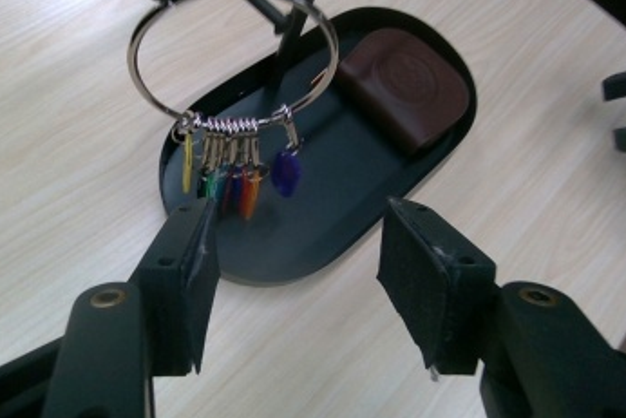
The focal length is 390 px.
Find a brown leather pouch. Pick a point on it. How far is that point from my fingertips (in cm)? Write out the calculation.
Where the fingertips would meet: at (296, 229), depth: about 11.4 cm
Brown leather pouch: at (407, 89), depth: about 32.4 cm
Ahead = object depth - fingertip depth = 32.4 - 11.4 = 21.0 cm
Right of the fingertips: about 11.1 cm
Down from the fingertips: about -10.1 cm
Straight-line distance = sqrt(ahead^2 + right^2 + down^2) = sqrt(21.0^2 + 11.1^2 + (-10.1)^2) = 25.8 cm
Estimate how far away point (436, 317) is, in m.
0.075
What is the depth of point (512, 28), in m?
0.416
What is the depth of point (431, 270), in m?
0.077
